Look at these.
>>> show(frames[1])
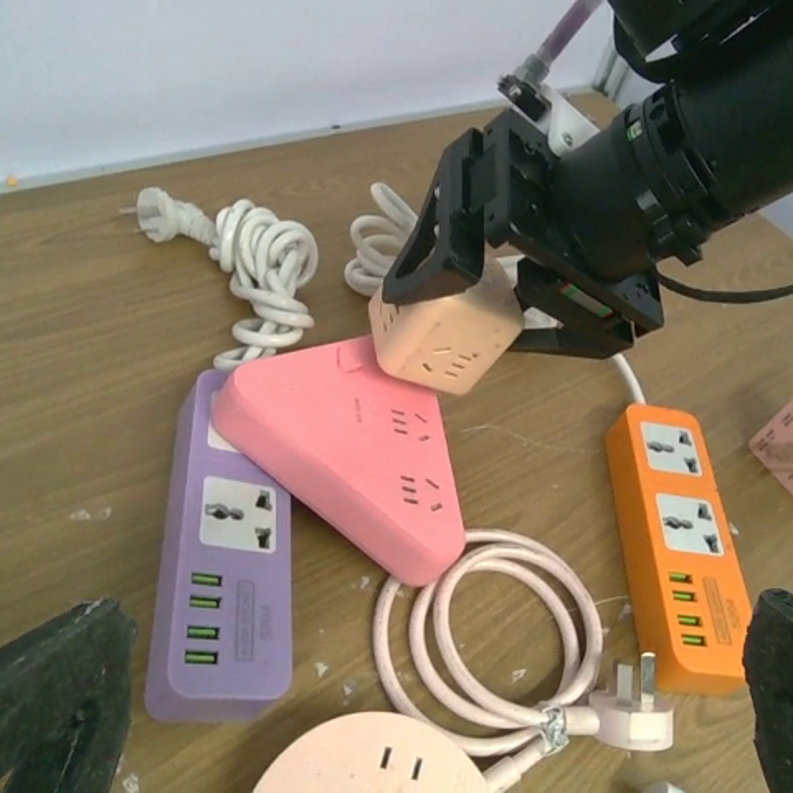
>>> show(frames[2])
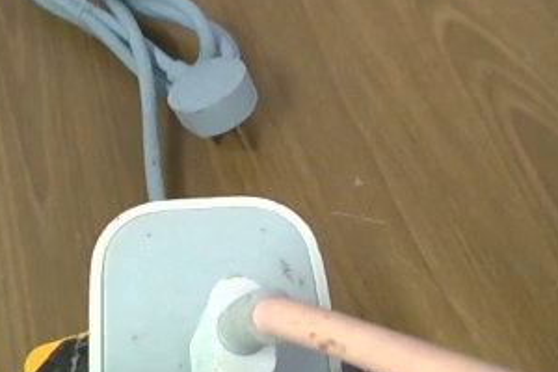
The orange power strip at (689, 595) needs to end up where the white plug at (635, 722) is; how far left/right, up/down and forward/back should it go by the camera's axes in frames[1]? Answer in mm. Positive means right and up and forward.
[-43, -38, -50]
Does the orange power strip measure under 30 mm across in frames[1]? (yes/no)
No
